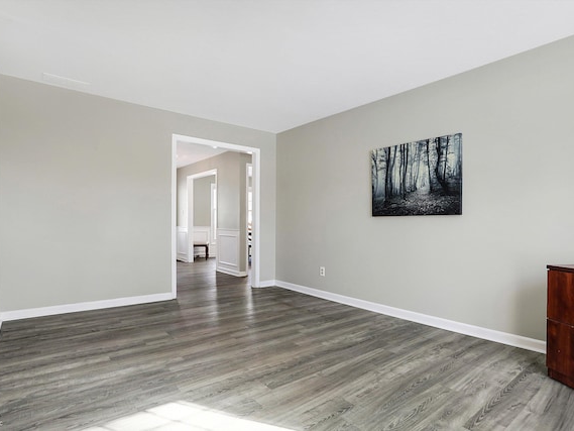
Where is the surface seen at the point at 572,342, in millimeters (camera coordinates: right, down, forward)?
(1855, 826, 2087)

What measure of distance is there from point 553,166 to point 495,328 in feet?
4.86

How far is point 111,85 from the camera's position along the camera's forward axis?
3.67 meters

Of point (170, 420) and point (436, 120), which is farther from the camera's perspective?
point (436, 120)

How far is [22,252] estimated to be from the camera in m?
3.56

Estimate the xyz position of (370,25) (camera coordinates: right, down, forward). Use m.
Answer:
(0.64, -1.45, 2.48)

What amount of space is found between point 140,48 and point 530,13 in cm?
306

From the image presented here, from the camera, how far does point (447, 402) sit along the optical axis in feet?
6.40

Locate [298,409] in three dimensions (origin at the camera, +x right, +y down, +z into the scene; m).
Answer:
(0.06, 1.12, 1.89)

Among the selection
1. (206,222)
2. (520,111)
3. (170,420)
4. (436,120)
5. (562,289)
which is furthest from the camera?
(206,222)

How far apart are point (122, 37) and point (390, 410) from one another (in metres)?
3.33

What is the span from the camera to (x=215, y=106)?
14.1ft

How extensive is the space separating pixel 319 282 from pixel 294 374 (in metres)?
2.47

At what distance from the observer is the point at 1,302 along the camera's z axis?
3.44 m

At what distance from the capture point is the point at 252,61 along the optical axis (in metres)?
3.07

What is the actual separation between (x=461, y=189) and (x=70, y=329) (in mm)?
4054

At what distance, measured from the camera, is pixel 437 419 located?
5.85 ft

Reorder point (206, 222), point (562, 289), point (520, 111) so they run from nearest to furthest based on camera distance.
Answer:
point (562, 289), point (520, 111), point (206, 222)

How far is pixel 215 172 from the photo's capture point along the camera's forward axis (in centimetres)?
735

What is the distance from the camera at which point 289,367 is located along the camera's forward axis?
2420 millimetres

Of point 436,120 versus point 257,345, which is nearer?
point 257,345

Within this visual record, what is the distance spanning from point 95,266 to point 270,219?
8.61ft
